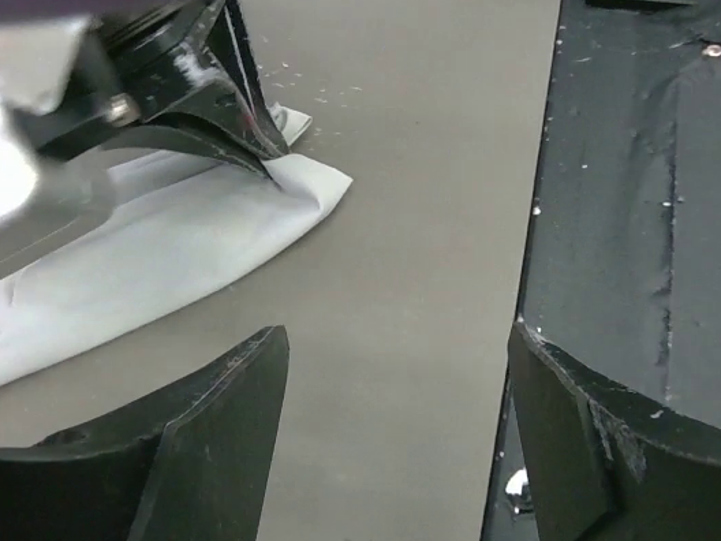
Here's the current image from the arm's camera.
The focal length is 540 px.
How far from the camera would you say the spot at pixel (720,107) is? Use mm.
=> 245 millimetres
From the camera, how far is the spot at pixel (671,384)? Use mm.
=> 204 millimetres
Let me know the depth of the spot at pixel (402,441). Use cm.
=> 21.6 centimetres
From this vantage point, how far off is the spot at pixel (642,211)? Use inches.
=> 9.2 inches
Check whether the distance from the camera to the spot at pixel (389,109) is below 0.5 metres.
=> Yes
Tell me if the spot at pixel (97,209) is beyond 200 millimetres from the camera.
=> No
